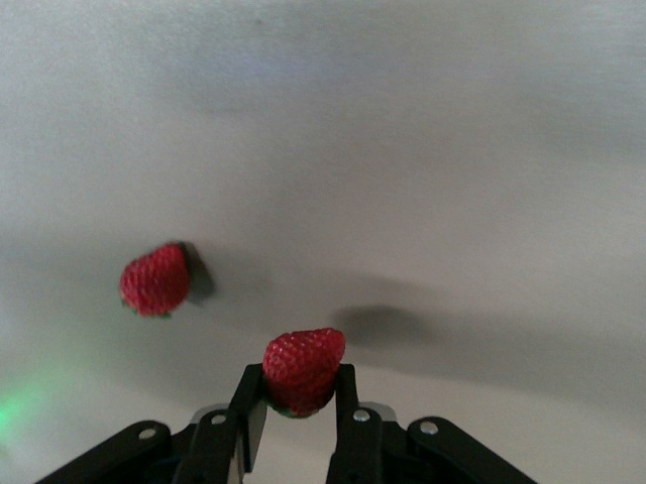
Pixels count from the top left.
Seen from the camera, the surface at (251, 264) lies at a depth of 18.5 cm.
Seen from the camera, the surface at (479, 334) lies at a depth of 16.0 cm.
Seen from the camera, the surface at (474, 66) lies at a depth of 11.8 cm.
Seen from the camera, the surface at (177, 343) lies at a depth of 23.4 cm.
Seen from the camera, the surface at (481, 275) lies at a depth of 14.8 cm.
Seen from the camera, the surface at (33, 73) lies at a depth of 17.5 cm.
